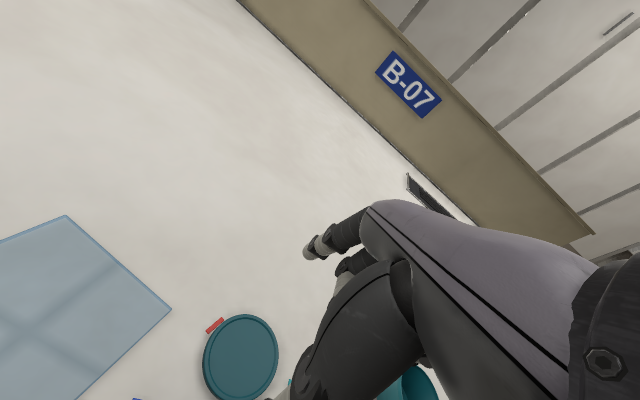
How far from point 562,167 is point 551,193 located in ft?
3.711

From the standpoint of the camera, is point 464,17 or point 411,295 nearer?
point 411,295

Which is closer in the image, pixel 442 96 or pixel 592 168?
pixel 442 96

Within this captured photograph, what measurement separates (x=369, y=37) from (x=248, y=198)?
45.30 inches

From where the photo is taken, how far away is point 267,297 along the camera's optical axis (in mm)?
414

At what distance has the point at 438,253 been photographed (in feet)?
0.210

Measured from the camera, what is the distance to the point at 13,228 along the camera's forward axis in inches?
10.92

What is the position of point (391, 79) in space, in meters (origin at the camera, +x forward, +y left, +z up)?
(1.288, -0.375, 0.633)

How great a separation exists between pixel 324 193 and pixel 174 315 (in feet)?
1.548

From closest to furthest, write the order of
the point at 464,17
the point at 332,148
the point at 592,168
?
1. the point at 332,148
2. the point at 464,17
3. the point at 592,168

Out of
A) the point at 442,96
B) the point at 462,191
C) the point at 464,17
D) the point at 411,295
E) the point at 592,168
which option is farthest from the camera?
the point at 592,168

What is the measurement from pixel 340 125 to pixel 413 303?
44.75 inches

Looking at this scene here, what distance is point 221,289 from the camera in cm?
37.6

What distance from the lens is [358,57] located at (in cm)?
128.8

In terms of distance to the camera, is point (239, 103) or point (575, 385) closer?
point (575, 385)

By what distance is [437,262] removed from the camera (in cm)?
6.2

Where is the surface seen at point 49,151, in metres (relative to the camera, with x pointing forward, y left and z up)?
(0.345, 0.381, 0.068)

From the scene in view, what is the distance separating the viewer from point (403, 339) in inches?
2.64

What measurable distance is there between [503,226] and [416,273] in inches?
72.69

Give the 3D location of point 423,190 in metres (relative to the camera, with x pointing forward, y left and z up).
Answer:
(1.303, -0.550, 0.050)

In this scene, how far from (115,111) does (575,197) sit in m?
3.195

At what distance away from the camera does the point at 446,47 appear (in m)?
1.923

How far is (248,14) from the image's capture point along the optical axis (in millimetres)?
1294
